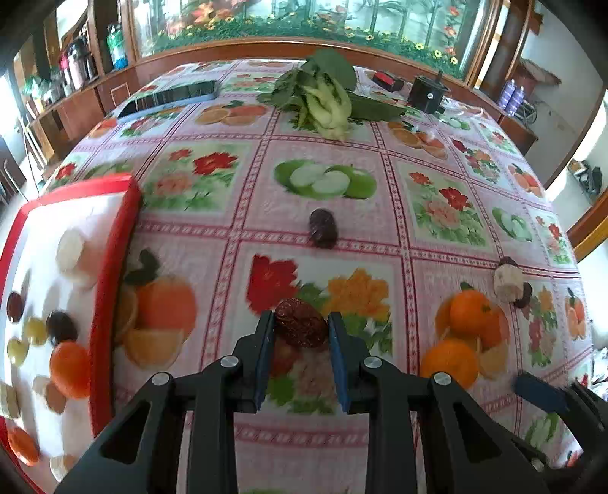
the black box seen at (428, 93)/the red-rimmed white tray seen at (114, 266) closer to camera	red-rimmed white tray
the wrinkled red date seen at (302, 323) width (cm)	3.1
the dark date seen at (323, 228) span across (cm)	1.9
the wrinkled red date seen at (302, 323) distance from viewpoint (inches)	4.4
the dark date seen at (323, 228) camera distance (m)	0.145
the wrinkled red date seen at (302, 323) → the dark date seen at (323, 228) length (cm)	6.2
